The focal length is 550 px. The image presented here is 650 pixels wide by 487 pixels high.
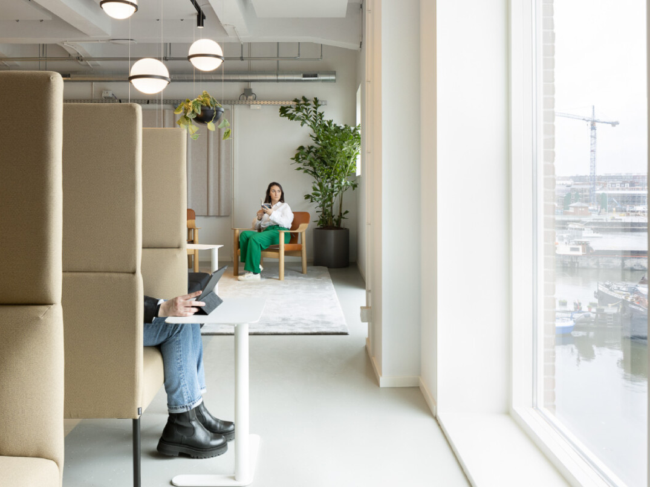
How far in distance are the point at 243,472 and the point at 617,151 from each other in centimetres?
159

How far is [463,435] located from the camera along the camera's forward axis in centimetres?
225

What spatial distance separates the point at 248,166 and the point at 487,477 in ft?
24.4

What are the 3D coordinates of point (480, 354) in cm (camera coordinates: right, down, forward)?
(69, 50, 246)

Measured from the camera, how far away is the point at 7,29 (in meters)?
6.83

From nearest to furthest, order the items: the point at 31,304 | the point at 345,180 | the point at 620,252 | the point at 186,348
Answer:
the point at 31,304 → the point at 620,252 → the point at 186,348 → the point at 345,180

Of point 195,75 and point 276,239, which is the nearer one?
point 276,239

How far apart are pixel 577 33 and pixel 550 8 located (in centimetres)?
32

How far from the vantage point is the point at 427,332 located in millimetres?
2762

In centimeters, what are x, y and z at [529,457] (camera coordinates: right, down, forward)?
(76, 80, 205)

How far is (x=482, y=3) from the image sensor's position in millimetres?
2430

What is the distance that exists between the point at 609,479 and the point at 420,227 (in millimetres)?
1517

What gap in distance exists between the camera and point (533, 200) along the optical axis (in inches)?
92.5

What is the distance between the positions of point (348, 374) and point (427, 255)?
90 centimetres

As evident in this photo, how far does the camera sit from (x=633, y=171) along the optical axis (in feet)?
5.02

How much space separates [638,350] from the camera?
59.7 inches

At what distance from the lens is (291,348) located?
3702mm

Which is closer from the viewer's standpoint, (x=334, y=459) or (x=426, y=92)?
(x=334, y=459)

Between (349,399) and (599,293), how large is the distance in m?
1.42

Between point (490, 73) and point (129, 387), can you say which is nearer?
point (129, 387)

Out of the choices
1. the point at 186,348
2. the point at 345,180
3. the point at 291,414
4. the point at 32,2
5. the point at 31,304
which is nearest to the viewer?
the point at 31,304

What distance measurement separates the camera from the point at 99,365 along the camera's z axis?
69.6 inches

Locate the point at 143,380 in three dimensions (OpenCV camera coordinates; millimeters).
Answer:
(-614, 464, 1824)
